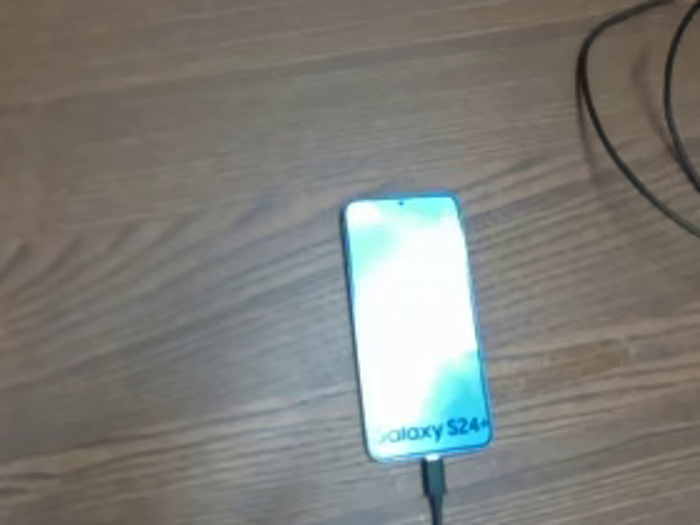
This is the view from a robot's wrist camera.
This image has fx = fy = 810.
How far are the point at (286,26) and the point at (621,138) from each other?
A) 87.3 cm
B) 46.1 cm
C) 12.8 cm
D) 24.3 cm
D

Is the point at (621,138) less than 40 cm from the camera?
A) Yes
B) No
B

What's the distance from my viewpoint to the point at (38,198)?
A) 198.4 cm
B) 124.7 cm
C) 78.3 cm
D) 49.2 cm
D

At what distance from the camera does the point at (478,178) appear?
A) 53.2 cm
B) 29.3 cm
A

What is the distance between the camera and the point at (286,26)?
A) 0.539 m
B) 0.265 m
A

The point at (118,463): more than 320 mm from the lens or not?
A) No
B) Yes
B

